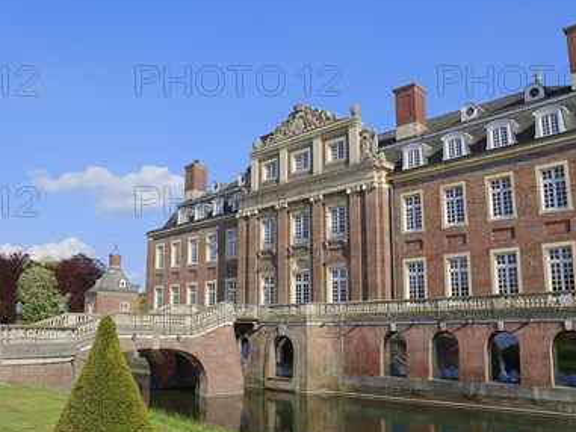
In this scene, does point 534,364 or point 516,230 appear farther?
point 516,230

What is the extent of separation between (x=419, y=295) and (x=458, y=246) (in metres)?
3.11

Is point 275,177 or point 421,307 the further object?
point 275,177

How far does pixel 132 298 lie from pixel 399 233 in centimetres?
2931

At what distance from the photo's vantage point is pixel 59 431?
7.67 m

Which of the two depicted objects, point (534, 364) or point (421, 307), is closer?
point (534, 364)

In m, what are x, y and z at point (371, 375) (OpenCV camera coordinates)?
(3.84, 7.37, 24.62)

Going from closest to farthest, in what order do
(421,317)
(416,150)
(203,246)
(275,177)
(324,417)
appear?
(324,417) < (421,317) < (416,150) < (275,177) < (203,246)

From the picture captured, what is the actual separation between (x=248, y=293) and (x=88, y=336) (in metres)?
13.9

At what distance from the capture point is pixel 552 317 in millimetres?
19669

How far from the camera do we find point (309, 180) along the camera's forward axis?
30.8 meters

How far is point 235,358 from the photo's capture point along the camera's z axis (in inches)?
1069

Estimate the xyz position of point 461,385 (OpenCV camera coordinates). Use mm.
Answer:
(7011, 6871, 21536)

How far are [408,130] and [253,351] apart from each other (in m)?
15.0

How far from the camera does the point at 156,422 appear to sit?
13.6 meters

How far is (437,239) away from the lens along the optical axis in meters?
26.3

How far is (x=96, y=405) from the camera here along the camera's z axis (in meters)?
7.73

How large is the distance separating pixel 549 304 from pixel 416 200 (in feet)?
30.6

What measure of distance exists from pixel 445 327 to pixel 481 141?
31.1 ft

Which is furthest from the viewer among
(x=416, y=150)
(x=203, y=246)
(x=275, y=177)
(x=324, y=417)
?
(x=203, y=246)

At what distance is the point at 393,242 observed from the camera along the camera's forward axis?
28.0 meters

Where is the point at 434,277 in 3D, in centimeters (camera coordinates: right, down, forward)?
(713, 300, 2624)

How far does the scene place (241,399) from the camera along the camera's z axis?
81.2 ft
